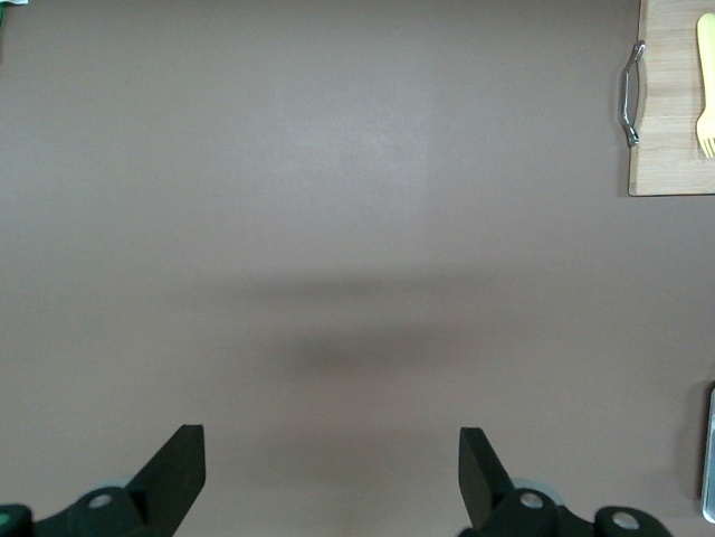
Question: What's the distance to the cutting board at <676, 101> from the camera position in inches? Use a full sentence.
Answer: From the lens, the cutting board at <676, 101> is about 20.4 inches away.

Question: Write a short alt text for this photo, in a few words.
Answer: Gripper above a mostly empty grey surface

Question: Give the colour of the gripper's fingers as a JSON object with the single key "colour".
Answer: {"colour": "black"}

Question: Are the camera and the surface at <569, 171> separated by more than 41 inches? (Y/N)
Answer: N

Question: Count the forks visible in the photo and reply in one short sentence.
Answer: There is one fork.

